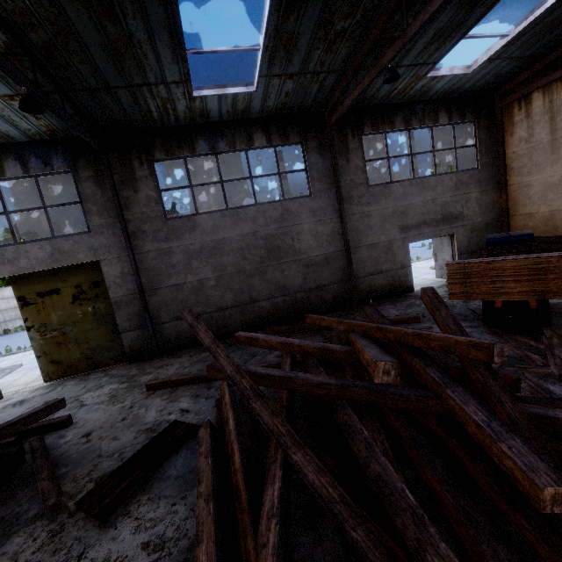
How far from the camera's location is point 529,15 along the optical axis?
8.20 metres

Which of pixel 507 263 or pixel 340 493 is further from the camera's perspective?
pixel 507 263

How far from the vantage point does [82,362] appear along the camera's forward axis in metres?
10.1

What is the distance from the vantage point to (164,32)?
6.16 metres

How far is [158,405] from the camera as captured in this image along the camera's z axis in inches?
274

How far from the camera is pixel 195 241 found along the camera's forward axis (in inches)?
405

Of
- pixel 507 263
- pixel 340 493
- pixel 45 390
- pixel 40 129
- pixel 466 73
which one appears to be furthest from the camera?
pixel 466 73

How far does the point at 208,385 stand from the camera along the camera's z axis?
7.46 metres

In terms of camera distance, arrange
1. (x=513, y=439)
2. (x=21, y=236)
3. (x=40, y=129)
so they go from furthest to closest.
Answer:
(x=21, y=236), (x=40, y=129), (x=513, y=439)

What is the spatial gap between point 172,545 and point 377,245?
11091mm

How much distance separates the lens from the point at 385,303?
38.4ft

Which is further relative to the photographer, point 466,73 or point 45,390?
point 466,73

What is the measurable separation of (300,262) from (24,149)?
386 inches

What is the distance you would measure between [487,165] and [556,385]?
11.3 m

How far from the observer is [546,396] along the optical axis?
15.4 ft

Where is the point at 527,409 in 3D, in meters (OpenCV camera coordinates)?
(2.92, 1.52, 3.33)

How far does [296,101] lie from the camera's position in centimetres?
981

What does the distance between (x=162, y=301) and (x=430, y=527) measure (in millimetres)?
9824

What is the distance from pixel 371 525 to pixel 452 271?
242 inches

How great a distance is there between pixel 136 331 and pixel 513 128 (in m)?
17.4

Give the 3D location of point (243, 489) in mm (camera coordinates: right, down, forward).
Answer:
(-479, 2677, 3607)

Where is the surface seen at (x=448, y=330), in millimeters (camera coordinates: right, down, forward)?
(2567, 761, 4312)
